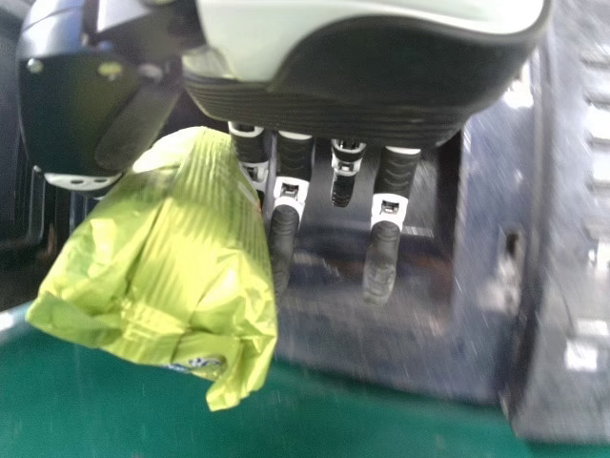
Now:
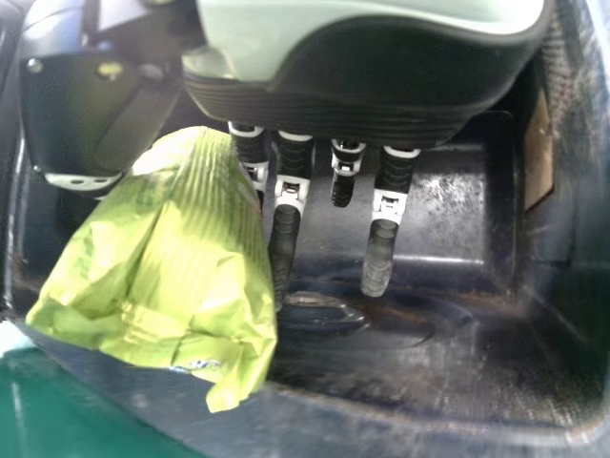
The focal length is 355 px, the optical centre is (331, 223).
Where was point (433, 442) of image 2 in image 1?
[369, 327]
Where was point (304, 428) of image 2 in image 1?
[305, 324]
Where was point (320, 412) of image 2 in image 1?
[314, 314]
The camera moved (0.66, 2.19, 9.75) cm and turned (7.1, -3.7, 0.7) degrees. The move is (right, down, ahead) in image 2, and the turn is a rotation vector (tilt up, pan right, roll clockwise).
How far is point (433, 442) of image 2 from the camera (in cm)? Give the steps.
Match in image 1: (369, 327)
Lens distortion: too large to triangulate
Depth by eye ≈ 8.1 cm
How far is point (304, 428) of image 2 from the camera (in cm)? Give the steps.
Match in image 1: (305, 324)
Lens distortion: too large to triangulate
Depth by eye ≈ 9.5 cm
